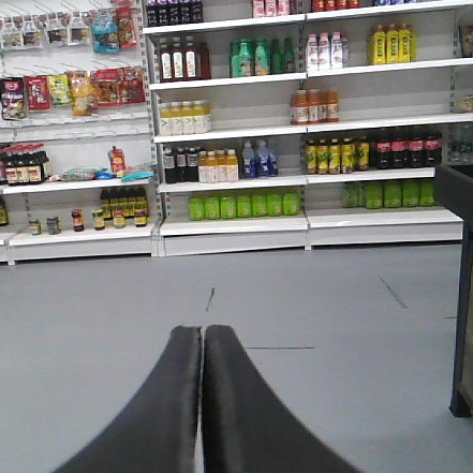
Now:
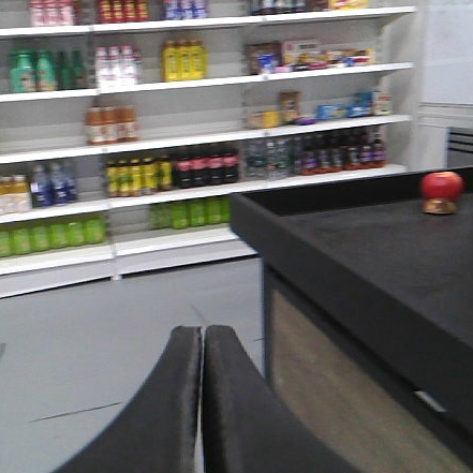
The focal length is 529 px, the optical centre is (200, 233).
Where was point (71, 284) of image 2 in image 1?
[267, 249]
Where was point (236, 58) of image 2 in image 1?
[447, 41]
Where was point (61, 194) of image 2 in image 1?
[265, 168]
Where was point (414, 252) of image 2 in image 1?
out of view
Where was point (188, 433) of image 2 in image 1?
on the gripper
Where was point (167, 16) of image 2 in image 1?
[379, 2]
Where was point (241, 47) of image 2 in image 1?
[454, 30]
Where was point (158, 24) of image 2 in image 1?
[369, 9]
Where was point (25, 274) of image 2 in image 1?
[228, 235]
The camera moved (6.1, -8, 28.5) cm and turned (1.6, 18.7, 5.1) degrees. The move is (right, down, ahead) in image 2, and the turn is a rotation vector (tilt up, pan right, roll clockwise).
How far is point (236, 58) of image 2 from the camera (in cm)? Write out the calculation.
Match in image 1: (447, 41)
Lens distortion: small
With the camera's turn undone = (447, 41) rotated by (-1.6, -18.7, -5.1) degrees = (242, 61)
Disparity in x = 242 − 236 = 6 px, too small to triangulate
Estimated depth ≈ 312.5 cm
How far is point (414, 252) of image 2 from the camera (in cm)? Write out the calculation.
Match in image 1: out of view, so can't triangulate
Estimated depth ≈ 102.9 cm
